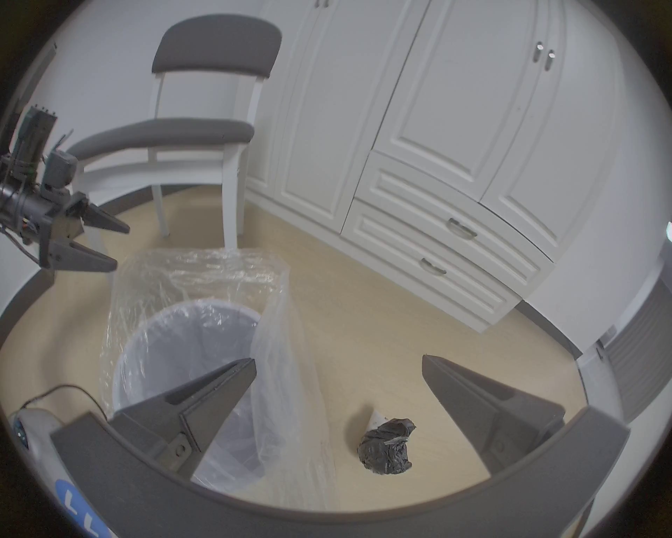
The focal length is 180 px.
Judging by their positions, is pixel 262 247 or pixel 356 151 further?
pixel 262 247

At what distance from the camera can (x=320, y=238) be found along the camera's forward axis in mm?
857

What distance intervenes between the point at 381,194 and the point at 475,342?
0.734 meters

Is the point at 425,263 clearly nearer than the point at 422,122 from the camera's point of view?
No

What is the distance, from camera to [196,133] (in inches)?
7.04

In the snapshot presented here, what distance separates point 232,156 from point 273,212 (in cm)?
70.6

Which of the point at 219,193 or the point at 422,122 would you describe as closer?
the point at 422,122

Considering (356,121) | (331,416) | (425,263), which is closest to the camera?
(331,416)

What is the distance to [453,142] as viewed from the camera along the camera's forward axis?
0.423m

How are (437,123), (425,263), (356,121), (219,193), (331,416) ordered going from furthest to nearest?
(219,193)
(425,263)
(356,121)
(437,123)
(331,416)

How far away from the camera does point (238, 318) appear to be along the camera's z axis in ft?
0.759

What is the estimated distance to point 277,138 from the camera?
672mm

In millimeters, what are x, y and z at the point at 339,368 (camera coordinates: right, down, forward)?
(8, 257, 438)

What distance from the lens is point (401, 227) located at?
0.640 m

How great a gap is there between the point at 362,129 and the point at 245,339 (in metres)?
0.686

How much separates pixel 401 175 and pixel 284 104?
0.577 metres

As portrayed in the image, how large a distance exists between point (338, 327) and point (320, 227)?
1.561ft

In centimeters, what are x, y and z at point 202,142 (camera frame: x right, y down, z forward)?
(-19.3, -18.3, 18.9)

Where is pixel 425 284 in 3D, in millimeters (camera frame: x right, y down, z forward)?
(371, 64, 712)

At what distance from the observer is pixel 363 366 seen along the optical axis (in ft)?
1.500

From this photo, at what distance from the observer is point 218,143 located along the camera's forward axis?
201 mm

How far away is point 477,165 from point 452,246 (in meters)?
0.279

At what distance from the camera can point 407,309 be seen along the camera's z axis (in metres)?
0.677
